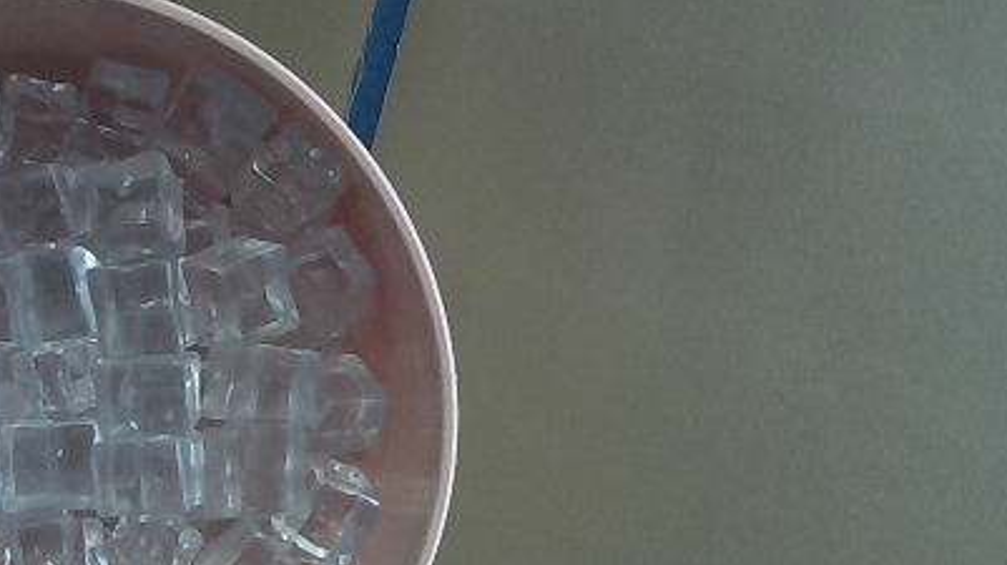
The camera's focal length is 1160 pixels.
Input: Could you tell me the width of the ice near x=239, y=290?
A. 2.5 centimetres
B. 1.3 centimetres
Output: A.
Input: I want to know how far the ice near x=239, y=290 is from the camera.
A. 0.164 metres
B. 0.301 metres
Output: B.
